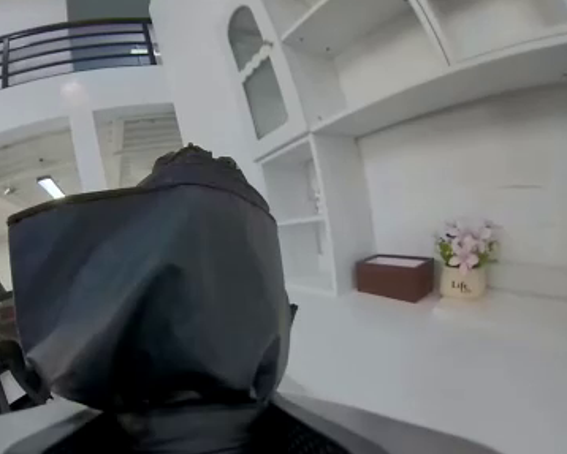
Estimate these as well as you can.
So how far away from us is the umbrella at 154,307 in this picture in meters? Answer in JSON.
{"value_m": 0.064}

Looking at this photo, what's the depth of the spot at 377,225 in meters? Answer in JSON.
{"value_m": 0.907}

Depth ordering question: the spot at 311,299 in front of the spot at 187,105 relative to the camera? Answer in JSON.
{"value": true}

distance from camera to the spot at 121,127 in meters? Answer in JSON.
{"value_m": 2.431}

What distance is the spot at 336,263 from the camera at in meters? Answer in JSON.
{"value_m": 0.776}

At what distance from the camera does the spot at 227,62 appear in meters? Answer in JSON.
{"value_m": 0.937}

